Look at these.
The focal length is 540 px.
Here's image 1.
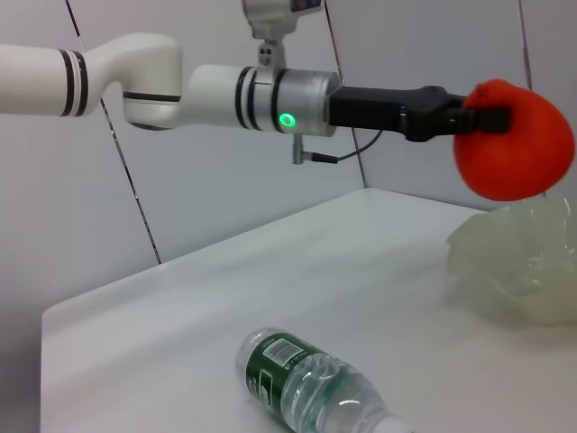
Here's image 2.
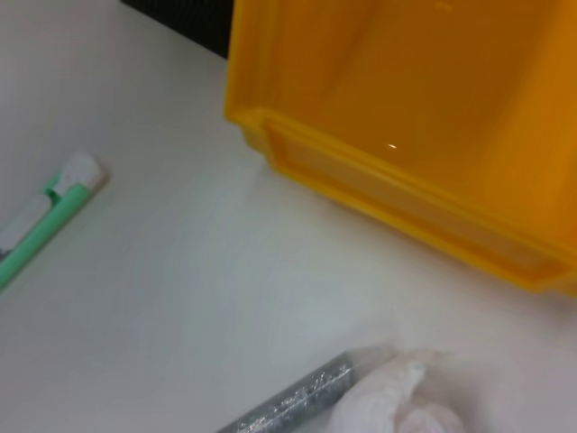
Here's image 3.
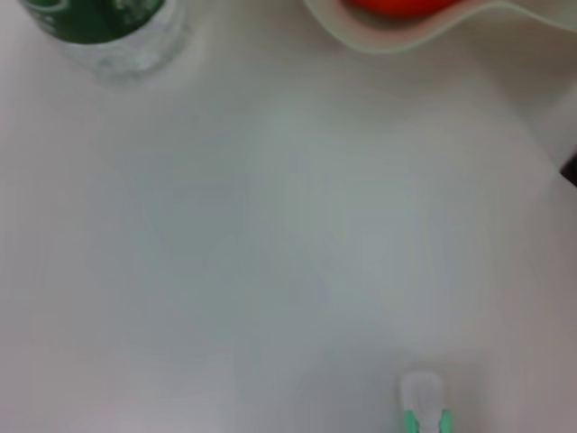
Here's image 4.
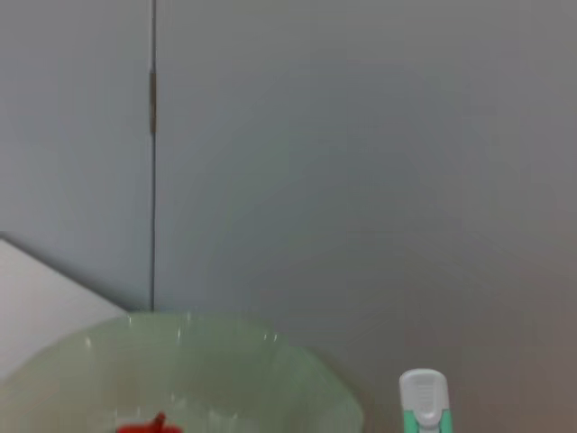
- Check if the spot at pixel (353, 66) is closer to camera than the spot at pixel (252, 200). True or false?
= true
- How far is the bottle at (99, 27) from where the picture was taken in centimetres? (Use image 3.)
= 19.8
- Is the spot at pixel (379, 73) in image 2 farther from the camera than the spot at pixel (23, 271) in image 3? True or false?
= true
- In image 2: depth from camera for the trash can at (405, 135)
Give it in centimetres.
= 24.6
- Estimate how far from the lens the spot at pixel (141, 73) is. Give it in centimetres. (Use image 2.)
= 26.4
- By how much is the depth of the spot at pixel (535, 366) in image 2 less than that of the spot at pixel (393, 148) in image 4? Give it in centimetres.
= 8.3
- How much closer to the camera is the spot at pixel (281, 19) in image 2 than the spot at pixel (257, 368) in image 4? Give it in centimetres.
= 19.9
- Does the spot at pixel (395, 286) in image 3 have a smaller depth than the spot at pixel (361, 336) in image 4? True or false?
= true
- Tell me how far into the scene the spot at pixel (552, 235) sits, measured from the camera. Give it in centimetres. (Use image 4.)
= 26.6
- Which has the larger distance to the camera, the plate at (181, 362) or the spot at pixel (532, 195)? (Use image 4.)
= plate at (181, 362)
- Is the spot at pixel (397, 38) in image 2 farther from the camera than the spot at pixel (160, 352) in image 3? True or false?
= true
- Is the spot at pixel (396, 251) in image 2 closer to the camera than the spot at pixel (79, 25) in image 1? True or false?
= true
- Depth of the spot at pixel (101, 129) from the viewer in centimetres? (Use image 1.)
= 85.2
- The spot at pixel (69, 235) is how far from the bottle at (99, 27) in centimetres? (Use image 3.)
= 8.1
